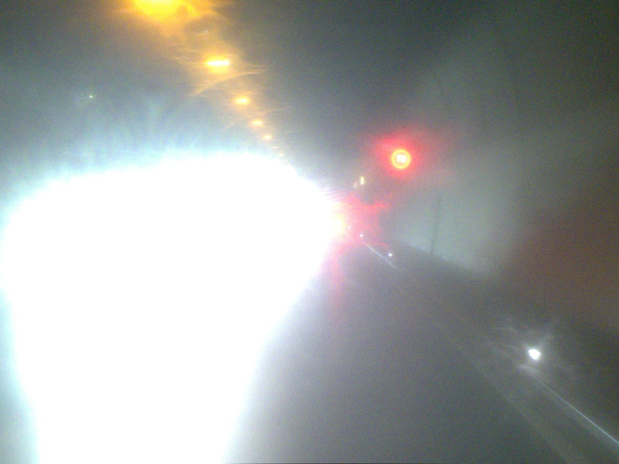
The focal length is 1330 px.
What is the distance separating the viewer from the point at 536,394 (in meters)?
10.4

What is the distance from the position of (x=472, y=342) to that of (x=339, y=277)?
811 inches

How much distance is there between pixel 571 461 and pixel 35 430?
3.59 metres

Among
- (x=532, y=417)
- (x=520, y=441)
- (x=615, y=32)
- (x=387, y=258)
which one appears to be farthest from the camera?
(x=387, y=258)

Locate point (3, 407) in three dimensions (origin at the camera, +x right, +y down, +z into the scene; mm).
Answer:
(-1980, 1128, 8622)

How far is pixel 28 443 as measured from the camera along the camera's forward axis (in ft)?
28.0

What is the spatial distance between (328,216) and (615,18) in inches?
835

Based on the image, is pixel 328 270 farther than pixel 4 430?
Yes

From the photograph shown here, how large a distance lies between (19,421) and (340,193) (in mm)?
26093

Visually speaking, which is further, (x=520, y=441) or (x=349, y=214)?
(x=349, y=214)

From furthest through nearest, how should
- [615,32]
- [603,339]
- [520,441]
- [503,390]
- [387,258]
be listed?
[387,258]
[615,32]
[603,339]
[503,390]
[520,441]

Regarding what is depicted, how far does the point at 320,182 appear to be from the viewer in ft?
114

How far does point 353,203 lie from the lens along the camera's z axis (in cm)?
3489

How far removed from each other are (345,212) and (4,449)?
88.2 feet

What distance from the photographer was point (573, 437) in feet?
27.5

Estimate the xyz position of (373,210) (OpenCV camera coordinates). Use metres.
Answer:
(1.68, -0.56, 34.84)

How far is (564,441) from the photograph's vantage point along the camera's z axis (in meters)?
8.33

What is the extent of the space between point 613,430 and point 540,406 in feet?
5.42

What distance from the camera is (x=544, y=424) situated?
9257mm

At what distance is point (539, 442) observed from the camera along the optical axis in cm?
853

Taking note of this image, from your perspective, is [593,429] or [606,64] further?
[606,64]

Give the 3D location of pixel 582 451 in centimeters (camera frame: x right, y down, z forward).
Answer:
(170, 137, 827)

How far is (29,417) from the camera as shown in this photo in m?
9.29
